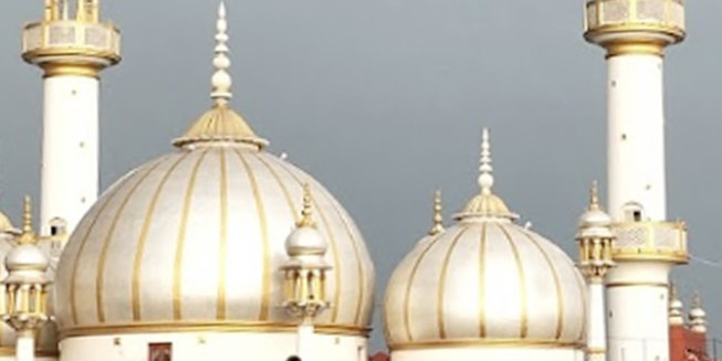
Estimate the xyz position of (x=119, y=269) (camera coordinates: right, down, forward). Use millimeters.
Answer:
(-4310, 1602, 38119)

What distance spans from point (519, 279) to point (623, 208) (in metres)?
4.39

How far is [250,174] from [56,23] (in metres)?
8.18

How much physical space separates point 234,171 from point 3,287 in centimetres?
495

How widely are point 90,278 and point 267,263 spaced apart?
10.7 feet

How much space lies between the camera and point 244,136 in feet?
134

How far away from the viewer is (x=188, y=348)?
37.7 metres

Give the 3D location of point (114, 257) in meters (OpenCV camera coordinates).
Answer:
(-4.43, 1.39, 38.28)

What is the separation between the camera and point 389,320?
39339mm

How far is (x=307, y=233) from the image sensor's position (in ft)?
121

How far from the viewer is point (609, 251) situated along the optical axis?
39.2 meters

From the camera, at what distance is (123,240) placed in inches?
1511

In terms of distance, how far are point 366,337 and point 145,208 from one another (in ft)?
16.4

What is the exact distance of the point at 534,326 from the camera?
3833 centimetres

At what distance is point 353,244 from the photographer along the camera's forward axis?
4000 cm

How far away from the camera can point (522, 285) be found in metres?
38.5

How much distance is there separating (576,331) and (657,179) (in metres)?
4.58

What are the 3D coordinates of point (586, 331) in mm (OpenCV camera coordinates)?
(4136, 2778, 39147)
